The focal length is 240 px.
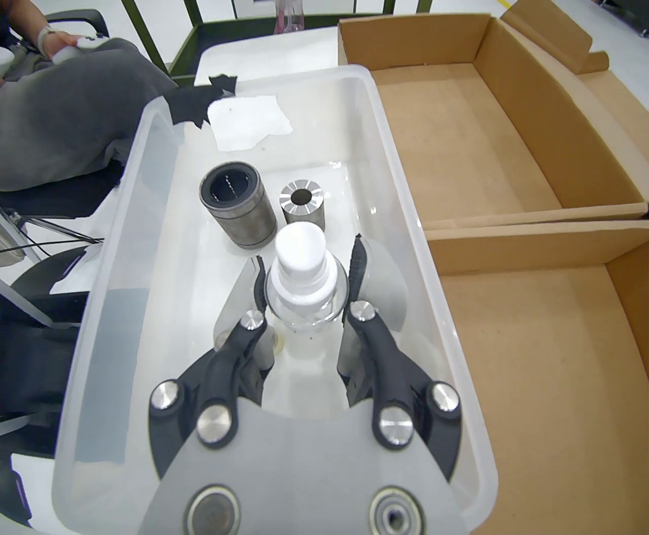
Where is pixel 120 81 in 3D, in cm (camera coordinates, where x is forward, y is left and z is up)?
(36.9, 32.4, 28.8)

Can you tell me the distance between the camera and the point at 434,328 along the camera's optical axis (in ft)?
0.39

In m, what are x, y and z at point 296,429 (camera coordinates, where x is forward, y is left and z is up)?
(0.057, 0.005, -0.041)

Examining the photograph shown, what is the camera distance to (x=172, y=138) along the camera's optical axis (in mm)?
230

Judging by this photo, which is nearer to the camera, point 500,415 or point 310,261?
point 310,261

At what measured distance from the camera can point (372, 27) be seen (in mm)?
303

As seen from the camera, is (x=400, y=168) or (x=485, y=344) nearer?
(x=400, y=168)

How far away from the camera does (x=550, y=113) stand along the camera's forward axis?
0.24 meters

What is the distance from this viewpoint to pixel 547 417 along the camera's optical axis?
0.17 m

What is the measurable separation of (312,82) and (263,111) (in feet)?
0.17

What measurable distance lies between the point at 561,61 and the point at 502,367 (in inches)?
18.88

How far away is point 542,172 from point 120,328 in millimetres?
418

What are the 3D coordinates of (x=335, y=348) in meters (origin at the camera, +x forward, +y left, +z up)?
(0.207, -0.015, -0.079)

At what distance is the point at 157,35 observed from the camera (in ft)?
5.73

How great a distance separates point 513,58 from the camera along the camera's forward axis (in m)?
0.27

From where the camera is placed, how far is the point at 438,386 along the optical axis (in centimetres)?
7.0

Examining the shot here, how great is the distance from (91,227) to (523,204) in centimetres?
129.3

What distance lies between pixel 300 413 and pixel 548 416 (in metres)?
0.19

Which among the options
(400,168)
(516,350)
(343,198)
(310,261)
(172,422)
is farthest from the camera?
(343,198)

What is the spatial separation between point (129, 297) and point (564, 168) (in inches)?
15.99

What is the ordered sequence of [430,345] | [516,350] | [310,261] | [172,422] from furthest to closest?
[516,350] > [430,345] > [310,261] > [172,422]

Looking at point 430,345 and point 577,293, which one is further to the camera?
point 577,293

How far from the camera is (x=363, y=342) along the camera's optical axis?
0.08 m
